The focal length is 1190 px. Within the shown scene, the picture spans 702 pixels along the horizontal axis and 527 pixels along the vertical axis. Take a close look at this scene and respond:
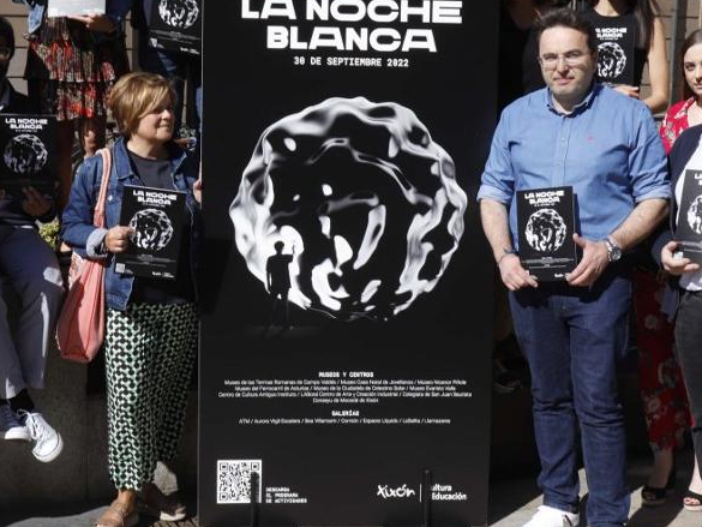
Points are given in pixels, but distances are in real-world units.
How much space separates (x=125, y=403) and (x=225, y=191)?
3.11 ft

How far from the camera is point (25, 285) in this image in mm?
4803

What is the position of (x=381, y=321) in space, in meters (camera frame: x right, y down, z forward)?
(0.12, 0.24, 4.91)

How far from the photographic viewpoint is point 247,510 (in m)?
4.93

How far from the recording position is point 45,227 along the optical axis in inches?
236

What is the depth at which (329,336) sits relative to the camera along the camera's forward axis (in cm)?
488

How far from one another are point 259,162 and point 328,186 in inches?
11.6

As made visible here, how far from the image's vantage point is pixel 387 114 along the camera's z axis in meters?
4.81

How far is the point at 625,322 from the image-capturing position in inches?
184

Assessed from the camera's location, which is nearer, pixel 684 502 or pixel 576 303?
pixel 576 303

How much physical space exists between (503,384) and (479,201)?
3.76 feet

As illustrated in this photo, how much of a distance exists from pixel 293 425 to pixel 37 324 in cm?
112

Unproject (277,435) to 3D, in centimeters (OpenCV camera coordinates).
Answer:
(-30, 70, 490)

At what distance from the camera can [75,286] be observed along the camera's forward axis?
4771 millimetres

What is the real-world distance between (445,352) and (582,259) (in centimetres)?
80

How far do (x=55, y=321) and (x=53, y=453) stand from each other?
533 mm

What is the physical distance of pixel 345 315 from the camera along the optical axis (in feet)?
16.0

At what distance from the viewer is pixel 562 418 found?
15.9ft

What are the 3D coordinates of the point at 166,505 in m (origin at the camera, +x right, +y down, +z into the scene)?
(-0.79, 1.03, 5.09)
